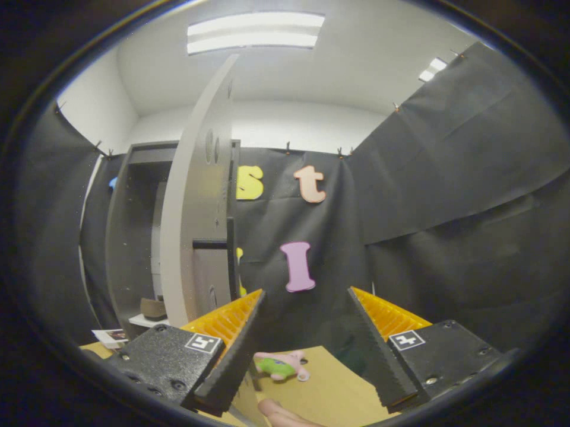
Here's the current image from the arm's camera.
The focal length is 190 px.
> Let me check the distance from the surface at x=320, y=264 to the surface at x=277, y=254. A rough figure will do. Answer in a sentence.
I'd say 26cm.
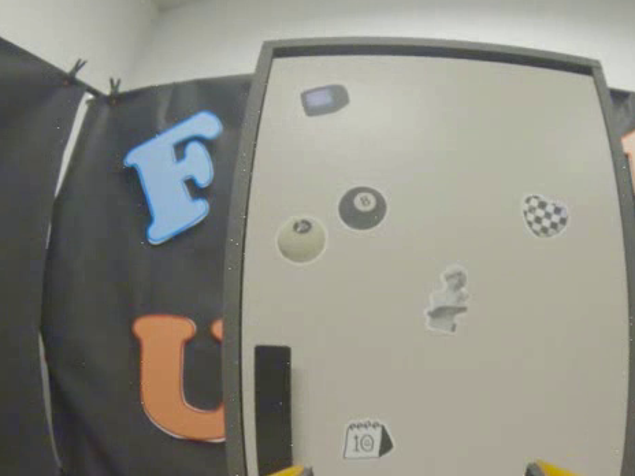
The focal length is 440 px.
> Let me check the distance from the surface at x=178, y=56 to the surface at x=242, y=276. A rough figure will do. Answer in a sentence.
I'd say 171cm.
